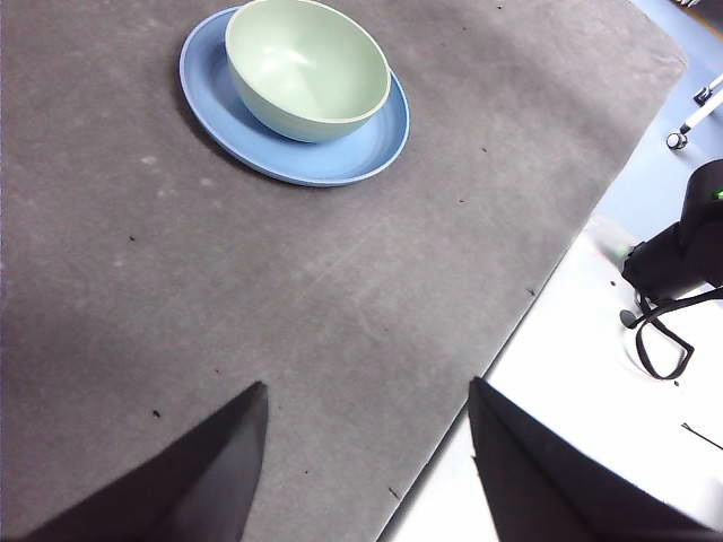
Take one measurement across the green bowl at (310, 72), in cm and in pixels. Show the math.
Physical span: about 13.7 cm
Edge pixels: (231, 71), (389, 71)
Span in the image = 389 - 231 = 158 px
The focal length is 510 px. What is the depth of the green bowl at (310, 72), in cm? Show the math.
Distance = focal length * physical span / span in the image = 510 * 13.7 / 158 = 44.2 cm
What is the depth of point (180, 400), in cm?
31.9
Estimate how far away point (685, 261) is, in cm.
44.8
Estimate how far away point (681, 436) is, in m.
0.449
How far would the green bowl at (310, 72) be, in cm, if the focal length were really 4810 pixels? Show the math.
Distance = focal length * physical span / span in the image = 4810 * 13.7 / 158 = 417.1 cm
